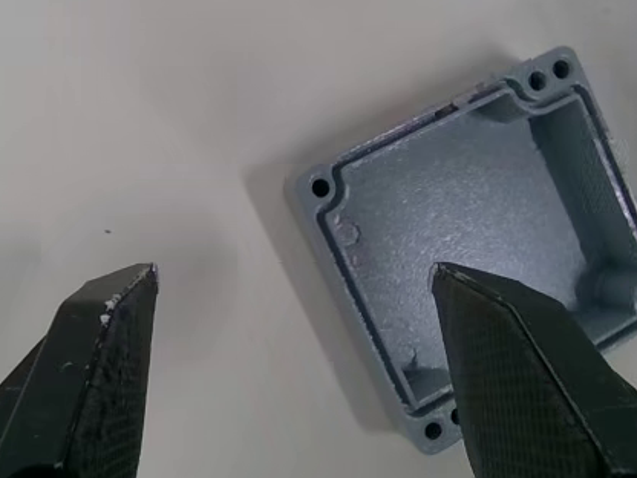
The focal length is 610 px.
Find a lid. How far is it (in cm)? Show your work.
Position in the image: (481, 238)
Endpoints: (344, 322), (625, 184)
Size in pixels = sqrt((625 - 344)**2 + (322 - 184)**2) = 313 px
Real size ~ 7.4 cm
Distance = focal length * real size / size in pixels = 610 * 7.4 / 313 = 14.4 cm
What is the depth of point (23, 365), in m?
0.066
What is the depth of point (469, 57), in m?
0.140
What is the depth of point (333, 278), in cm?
13.2
